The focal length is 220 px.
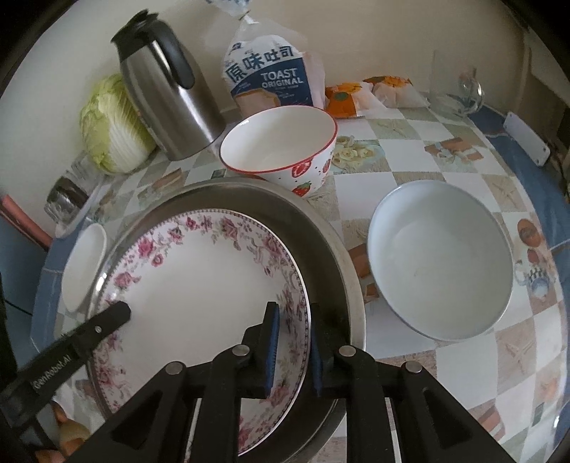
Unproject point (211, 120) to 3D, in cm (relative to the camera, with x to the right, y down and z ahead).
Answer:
(-13.0, -21.7, 30.1)

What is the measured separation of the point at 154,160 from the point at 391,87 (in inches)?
17.94

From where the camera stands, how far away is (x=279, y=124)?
0.714 ft

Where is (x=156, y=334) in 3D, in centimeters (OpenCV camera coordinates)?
(-11.2, 7.1, 15.1)

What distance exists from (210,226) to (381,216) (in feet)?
0.413

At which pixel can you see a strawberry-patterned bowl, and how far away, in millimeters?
(281, 146), 236 millimeters

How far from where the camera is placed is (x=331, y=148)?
0.551 feet

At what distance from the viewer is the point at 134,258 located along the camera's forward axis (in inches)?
6.33

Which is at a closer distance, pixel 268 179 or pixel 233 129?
pixel 268 179

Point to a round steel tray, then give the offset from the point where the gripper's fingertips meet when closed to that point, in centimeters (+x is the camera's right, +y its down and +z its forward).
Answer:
(331, 242), offset (2.4, -4.1, -0.3)

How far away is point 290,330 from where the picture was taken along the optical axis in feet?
0.392

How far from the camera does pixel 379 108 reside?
249 millimetres

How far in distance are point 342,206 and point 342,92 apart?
200mm

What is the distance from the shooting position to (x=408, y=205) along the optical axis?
142mm

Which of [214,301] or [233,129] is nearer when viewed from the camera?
[214,301]

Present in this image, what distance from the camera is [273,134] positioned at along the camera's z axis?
0.738ft

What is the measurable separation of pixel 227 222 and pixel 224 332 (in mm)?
80

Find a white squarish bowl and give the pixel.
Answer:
(84,271)

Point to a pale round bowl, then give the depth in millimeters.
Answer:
(442, 260), 138 millimeters

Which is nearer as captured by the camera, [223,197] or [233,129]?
[223,197]

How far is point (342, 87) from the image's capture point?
0.259 m

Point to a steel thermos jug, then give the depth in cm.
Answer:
(167, 93), 22.1 cm

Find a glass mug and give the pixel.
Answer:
[456, 86]
